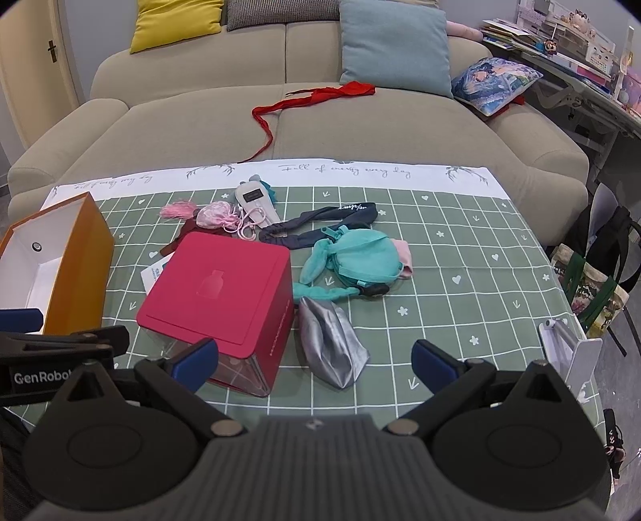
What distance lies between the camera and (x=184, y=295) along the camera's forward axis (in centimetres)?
25.2

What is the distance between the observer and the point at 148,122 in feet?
2.713

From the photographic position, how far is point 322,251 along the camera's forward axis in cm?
41.7

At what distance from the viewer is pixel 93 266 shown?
1.190 feet

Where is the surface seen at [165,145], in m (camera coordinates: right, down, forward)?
(-0.411, -0.341, 0.698)

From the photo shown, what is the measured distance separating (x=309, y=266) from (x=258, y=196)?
168 mm

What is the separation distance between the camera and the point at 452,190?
1.836ft

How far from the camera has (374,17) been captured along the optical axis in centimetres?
82.0

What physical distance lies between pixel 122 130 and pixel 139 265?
747 mm

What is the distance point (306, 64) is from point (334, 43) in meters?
0.147

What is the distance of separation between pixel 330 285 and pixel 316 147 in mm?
410

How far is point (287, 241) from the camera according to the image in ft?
1.476

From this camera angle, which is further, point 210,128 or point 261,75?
point 261,75

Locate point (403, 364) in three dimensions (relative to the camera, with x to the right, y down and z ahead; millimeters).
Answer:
(103, 112, 334)

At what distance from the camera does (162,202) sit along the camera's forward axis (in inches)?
20.82

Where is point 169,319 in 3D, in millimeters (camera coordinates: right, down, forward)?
(-126, 42, 235)

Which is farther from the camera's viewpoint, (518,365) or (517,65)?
(517,65)

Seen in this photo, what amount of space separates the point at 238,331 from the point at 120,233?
407 millimetres

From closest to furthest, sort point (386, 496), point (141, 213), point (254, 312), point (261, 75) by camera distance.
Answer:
point (386, 496) < point (254, 312) < point (141, 213) < point (261, 75)

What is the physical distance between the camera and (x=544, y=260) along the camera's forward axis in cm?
43.5

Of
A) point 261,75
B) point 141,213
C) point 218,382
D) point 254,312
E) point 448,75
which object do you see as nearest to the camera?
point 254,312

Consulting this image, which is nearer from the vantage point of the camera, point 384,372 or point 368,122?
point 384,372

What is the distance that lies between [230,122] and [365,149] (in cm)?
39.2
